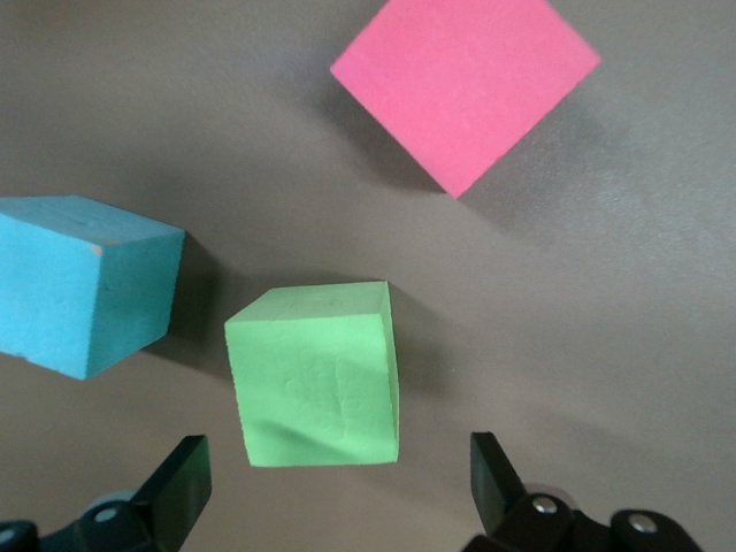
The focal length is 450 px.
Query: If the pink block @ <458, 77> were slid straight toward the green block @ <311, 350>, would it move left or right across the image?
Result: left
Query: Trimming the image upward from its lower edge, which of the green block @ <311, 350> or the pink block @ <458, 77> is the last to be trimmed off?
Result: the pink block
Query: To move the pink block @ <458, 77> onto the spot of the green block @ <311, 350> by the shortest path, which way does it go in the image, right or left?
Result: left
